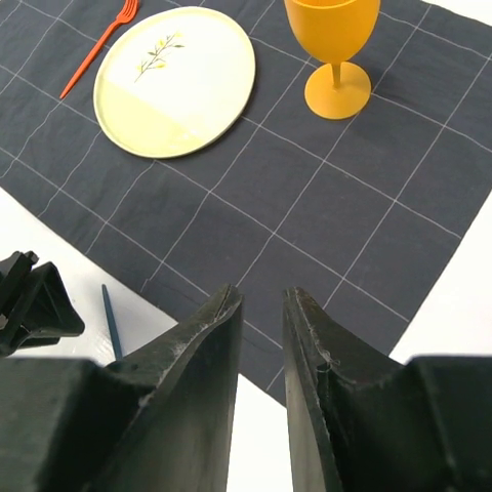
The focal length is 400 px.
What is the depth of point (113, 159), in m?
0.492
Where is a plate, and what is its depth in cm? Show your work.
Pixel: (175, 79)
Endpoints: (114, 143), (235, 22)
Apparent size = √((235 − 114)² + (143 − 22)²) = 171 px
Actual size ≈ 21.2 cm
Depth = focal length × actual size ÷ apparent size = 400 × 21.2 ÷ 171 = 49.6 cm
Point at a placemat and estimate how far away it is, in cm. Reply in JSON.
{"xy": [354, 210], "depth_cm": 42.0}
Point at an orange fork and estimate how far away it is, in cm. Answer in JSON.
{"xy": [119, 23], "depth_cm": 54.1}
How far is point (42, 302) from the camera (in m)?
0.343
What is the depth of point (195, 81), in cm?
49.1
